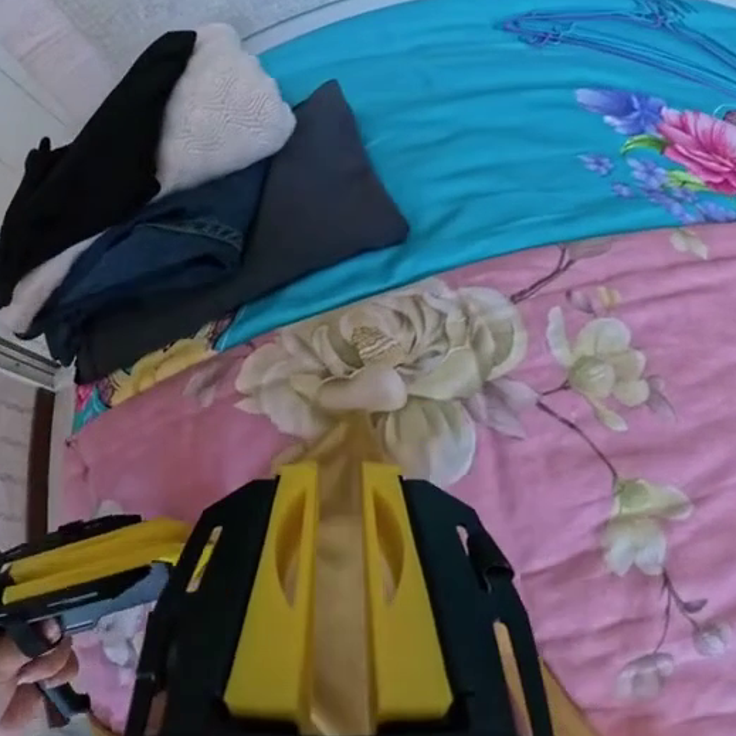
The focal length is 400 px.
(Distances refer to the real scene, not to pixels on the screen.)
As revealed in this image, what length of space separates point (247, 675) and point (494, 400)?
0.611ft

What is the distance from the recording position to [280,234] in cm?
27.4

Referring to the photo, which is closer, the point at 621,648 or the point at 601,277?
the point at 621,648

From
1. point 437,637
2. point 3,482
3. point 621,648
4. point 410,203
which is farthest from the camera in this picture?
point 3,482

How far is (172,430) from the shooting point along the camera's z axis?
25.3 cm

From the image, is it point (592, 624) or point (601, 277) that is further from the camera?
point (601, 277)

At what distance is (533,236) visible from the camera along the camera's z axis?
0.252 m

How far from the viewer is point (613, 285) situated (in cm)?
22.1

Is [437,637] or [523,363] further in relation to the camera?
[523,363]

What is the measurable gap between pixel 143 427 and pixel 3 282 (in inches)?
7.70

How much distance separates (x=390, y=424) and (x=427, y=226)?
0.148 metres

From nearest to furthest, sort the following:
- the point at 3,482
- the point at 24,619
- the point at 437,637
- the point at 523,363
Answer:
the point at 437,637 → the point at 24,619 → the point at 523,363 → the point at 3,482

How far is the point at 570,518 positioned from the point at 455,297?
143 millimetres

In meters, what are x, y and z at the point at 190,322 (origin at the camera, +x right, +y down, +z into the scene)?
(-0.134, -0.039, 0.290)

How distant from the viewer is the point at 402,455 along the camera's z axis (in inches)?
8.22

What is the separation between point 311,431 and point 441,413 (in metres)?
0.075

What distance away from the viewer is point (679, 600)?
0.449 feet

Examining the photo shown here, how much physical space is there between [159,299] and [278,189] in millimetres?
123

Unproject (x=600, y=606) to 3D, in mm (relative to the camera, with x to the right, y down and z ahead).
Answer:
(116, 107, 149)

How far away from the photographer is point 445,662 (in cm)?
5.5

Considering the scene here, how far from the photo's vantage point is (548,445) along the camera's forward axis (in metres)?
0.192

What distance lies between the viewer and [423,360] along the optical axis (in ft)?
0.761

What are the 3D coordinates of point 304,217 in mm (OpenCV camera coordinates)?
(-43, -108, 277)
